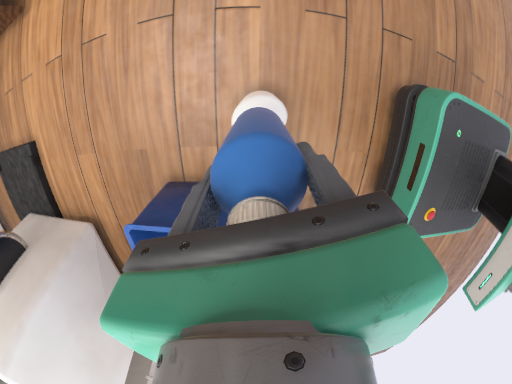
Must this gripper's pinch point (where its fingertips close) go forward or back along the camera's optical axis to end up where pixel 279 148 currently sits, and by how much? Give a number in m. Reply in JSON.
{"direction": "back", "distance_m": 0.063}

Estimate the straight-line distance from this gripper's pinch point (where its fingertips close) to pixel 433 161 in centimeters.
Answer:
49.9

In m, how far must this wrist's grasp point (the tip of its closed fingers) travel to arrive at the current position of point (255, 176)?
0.08

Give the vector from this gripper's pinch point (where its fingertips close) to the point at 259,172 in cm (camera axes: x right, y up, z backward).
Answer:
(-0.2, -1.4, 7.3)

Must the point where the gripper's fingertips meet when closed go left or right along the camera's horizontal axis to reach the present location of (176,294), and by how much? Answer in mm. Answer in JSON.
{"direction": "left", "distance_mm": 28}

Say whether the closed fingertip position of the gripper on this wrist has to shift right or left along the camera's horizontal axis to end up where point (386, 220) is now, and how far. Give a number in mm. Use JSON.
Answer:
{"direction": "right", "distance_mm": 38}

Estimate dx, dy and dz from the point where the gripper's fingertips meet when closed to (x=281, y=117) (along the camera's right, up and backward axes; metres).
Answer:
(0.046, 0.120, -0.200)

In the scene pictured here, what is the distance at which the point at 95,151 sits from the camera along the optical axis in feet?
2.12

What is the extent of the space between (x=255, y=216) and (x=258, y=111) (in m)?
0.17

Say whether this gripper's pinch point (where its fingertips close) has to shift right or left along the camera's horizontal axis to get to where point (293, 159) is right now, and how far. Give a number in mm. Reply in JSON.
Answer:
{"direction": "right", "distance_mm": 19}

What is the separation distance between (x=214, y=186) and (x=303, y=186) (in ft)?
0.19

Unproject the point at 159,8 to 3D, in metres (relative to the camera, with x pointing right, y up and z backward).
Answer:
(-0.295, 0.562, -0.409)

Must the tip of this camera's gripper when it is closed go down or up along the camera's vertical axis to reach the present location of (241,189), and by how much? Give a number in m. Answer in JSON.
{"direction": "down", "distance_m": 0.023}

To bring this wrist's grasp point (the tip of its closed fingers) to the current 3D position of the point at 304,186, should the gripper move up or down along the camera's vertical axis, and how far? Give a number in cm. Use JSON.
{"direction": "down", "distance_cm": 2.1}

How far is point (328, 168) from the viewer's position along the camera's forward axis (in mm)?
119

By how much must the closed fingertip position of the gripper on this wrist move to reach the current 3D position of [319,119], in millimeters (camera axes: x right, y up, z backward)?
(194, 202, -417)

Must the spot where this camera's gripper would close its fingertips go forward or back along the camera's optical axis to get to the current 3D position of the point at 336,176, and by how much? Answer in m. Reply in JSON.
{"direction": "back", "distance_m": 0.075}

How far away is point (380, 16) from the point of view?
1.326 ft

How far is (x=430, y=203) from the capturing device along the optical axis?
456mm

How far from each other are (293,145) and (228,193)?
0.172ft
